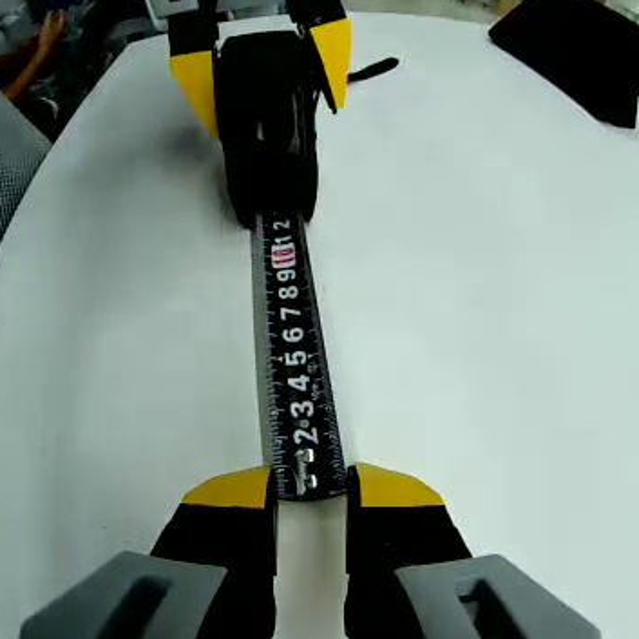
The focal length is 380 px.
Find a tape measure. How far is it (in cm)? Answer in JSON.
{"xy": [306, 460], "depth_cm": 11.8}
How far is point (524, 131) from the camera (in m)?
0.247
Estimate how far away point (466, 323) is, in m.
0.162
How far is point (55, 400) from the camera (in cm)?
14.2
